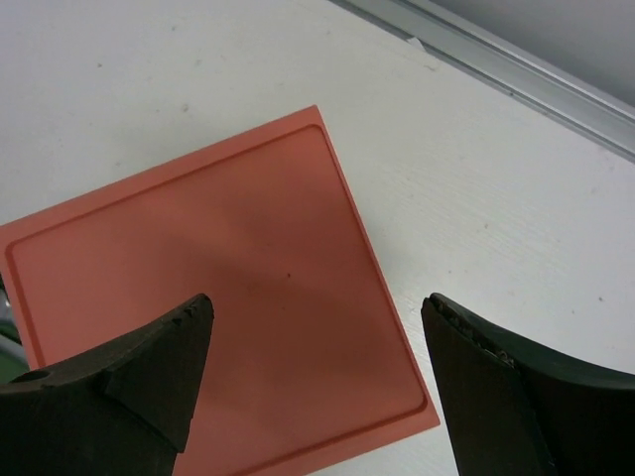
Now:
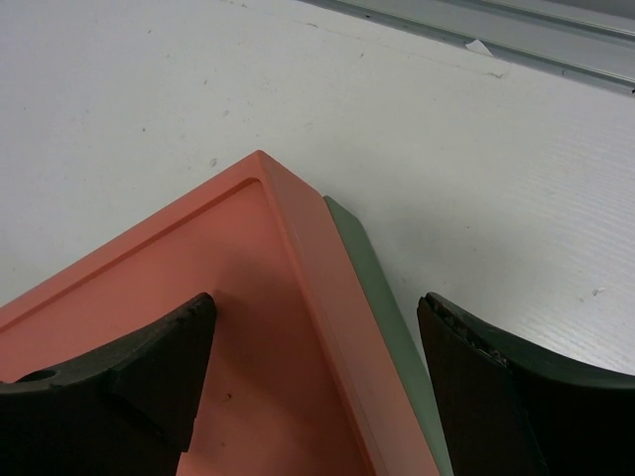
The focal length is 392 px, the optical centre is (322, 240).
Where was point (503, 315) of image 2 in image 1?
[428, 241]
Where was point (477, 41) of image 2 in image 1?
[415, 38]
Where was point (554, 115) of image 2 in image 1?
[466, 103]
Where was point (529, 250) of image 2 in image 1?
[446, 196]
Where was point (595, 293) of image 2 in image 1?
[484, 225]
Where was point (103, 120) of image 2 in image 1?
[44, 47]
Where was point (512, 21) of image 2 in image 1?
[441, 29]
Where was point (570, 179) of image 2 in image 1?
[473, 149]
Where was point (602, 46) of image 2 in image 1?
[496, 60]
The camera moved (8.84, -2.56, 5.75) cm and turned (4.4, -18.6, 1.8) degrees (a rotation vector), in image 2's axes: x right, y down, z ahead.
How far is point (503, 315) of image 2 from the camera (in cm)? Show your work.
Same point in image 1: (428, 241)
Lens distortion: small
With the camera's turn undone = (428, 241) rotated by (-4.4, 18.6, -1.8) degrees = (585, 268)
Shift in x = 585 - 503 = 82 px
Pixels from centre = 585 - 322 = 263 px
Depth = (focal length * move right - pixels from centre * move ahead) / shift = (392 * 8.84 - 263 * 5.75) / 82 = (3465.28 - 1512.25) / 82 = 1953.03 / 82 = 23.8 cm
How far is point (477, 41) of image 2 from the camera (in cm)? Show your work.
Same point in image 1: (415, 38)
Lens distortion: small
With the camera's turn undone = (415, 38) rotated by (-4.4, 18.6, -1.8) degrees = (552, 45)
Shift in x = 552 - 477 = 75 px
Pixels from centre = 552 - 322 = 230 px
Depth = (focal length * move right - pixels from centre * move ahead) / shift = (392 * 8.84 - 230 * 5.75) / 75 = (3465.28 - 1322.5) / 75 = 2142.78 / 75 = 28.6 cm
